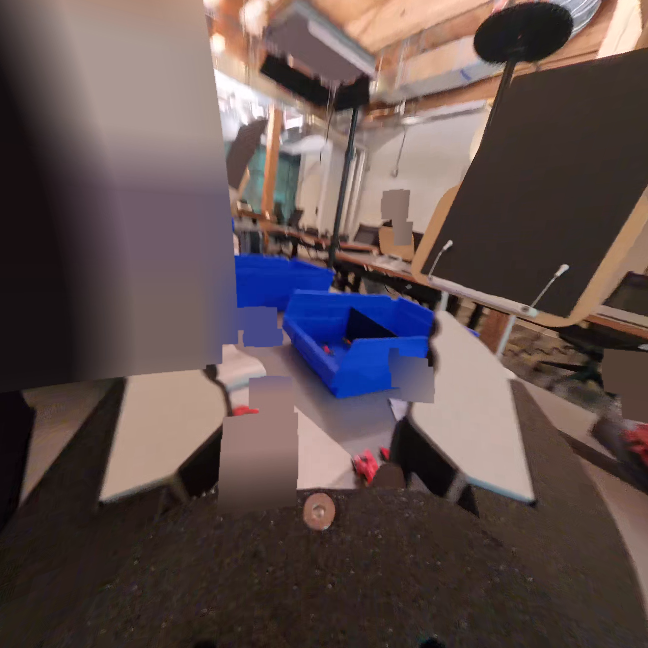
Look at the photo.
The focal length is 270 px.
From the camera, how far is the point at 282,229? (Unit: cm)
374 cm.

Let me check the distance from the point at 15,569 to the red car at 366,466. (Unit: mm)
264 mm.

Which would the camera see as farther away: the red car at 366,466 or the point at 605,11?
The point at 605,11.

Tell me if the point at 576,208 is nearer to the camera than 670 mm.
Yes.

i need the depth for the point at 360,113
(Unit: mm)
4986 mm.

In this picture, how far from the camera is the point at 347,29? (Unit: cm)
342 cm.

